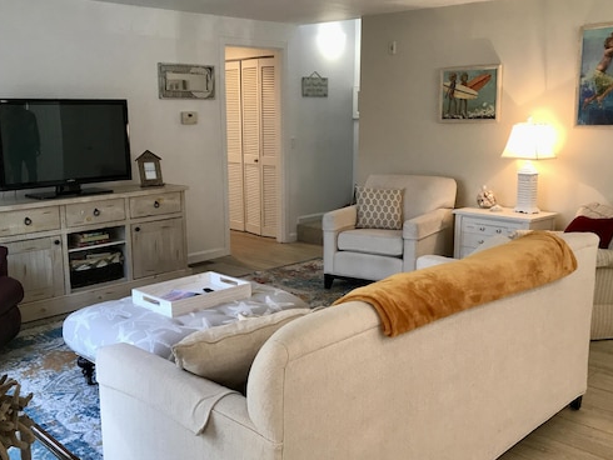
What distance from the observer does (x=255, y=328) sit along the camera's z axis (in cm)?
197

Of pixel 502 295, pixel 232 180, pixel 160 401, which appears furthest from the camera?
pixel 232 180

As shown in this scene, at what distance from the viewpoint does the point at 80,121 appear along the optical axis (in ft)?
15.8

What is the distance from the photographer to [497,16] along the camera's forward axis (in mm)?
5138

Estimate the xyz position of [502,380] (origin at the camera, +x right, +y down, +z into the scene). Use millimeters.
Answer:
(729, 561, 2393)

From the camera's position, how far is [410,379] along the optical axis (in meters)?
1.96

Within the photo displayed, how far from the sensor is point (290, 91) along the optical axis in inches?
267

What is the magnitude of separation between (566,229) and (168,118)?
11.3ft

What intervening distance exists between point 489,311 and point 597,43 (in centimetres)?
318

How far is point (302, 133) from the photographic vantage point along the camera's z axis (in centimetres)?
699

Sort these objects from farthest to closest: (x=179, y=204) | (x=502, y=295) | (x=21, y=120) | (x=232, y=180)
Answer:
1. (x=232, y=180)
2. (x=179, y=204)
3. (x=21, y=120)
4. (x=502, y=295)

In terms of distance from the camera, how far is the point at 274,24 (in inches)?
253

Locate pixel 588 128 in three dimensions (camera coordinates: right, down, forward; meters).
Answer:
(2.06, -0.74, 4.72)

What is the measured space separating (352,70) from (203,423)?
6.20 m

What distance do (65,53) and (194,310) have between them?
2.79 m

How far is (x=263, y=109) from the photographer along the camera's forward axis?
698cm

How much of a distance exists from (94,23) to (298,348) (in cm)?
436

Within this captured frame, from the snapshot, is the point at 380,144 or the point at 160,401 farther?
the point at 380,144

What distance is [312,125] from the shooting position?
7.08m

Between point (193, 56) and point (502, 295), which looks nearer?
point (502, 295)

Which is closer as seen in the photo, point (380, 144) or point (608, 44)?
point (608, 44)

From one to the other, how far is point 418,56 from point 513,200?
60.1 inches

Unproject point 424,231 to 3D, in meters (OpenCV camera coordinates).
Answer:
(0.88, 0.01, 4.81)
